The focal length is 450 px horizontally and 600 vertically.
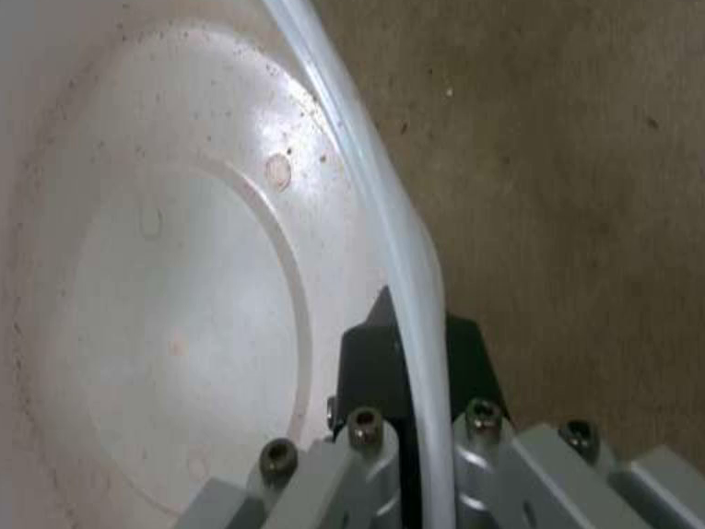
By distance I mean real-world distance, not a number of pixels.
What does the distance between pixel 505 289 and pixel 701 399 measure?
0.966ft

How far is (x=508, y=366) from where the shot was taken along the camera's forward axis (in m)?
0.722

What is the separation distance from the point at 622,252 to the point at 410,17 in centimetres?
42.1

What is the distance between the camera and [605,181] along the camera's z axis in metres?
0.644

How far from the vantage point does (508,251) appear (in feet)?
2.310

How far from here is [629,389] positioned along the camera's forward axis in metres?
0.655

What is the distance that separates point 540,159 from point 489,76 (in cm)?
12.4

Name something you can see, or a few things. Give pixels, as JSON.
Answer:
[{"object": "white container", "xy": [163, 311]}]

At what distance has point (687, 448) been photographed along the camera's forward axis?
63.7cm

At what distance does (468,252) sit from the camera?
0.729 m

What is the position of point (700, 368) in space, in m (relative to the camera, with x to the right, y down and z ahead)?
(0.497, 0.111, 0.619)

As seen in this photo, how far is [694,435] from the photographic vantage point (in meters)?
0.632

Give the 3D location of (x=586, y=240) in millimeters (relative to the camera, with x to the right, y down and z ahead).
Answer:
(350, -26, 660)

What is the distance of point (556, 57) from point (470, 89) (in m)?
0.126

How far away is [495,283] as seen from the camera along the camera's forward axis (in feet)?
2.350
